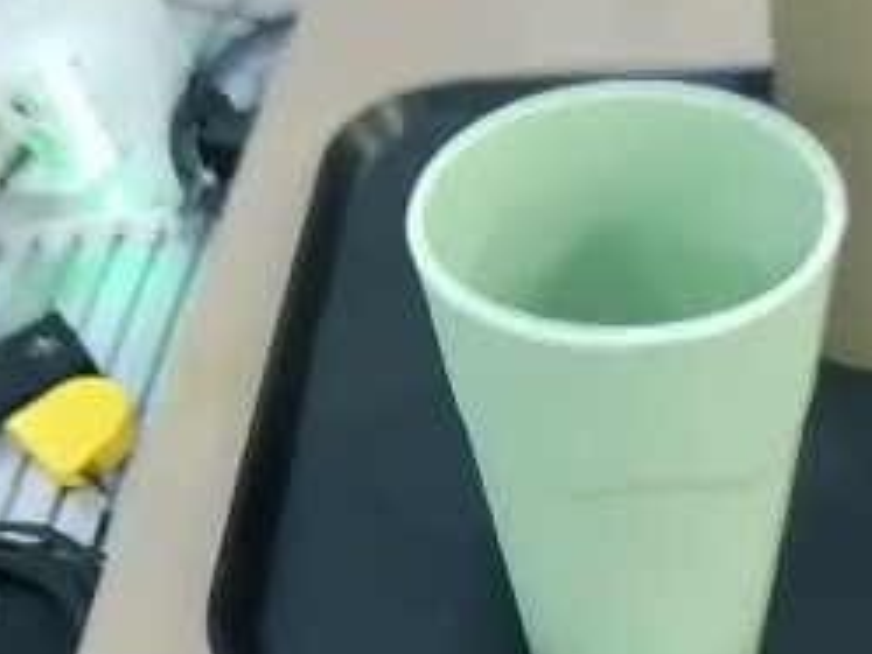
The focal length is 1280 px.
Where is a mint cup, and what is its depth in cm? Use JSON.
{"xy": [621, 243], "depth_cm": 29.8}
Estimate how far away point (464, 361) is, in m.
0.251
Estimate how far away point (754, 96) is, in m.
0.547
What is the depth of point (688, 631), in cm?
30.9
